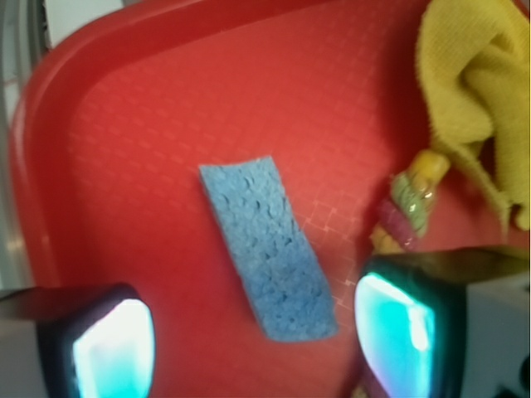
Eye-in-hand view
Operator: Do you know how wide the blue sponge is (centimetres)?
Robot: approx. 2.6 centimetres
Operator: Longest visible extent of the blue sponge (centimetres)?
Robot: approx. 6.6 centimetres
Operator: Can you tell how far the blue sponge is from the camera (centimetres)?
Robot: approx. 9.4 centimetres
